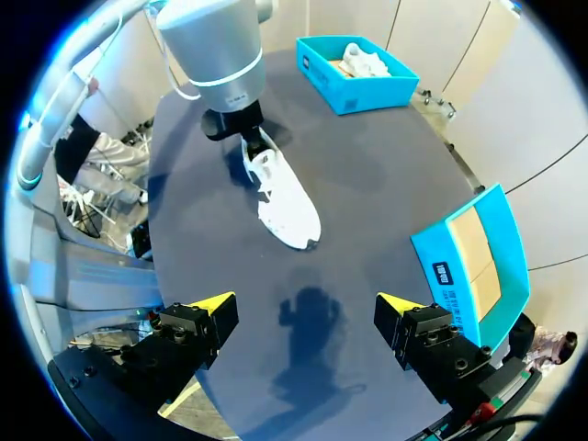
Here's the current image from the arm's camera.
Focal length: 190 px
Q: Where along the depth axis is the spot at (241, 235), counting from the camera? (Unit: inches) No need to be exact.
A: 17 in
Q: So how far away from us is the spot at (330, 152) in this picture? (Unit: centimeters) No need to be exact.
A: 48 cm
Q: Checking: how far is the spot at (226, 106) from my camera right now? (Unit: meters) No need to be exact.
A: 0.22 m
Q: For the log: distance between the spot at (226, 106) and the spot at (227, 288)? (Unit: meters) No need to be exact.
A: 0.36 m
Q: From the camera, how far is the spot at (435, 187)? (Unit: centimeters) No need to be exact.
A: 46 cm
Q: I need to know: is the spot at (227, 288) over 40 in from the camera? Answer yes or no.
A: No
